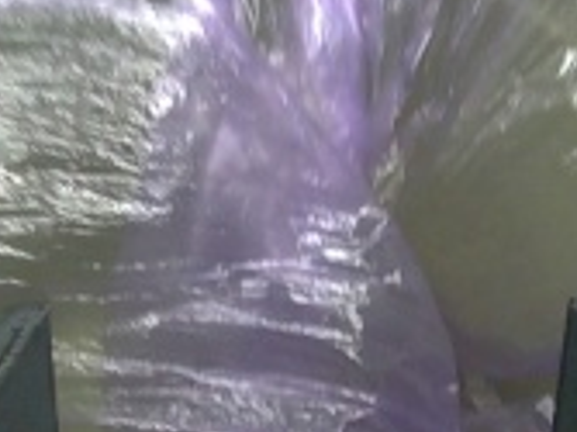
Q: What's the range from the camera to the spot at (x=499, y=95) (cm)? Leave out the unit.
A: 15.1
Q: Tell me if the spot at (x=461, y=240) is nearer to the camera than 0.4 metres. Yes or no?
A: Yes
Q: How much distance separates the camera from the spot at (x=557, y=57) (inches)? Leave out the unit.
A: 5.7
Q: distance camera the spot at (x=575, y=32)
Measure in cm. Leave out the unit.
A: 14.3
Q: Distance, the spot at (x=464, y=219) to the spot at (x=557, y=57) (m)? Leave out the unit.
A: 0.037
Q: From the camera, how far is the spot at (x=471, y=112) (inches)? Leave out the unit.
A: 6.1
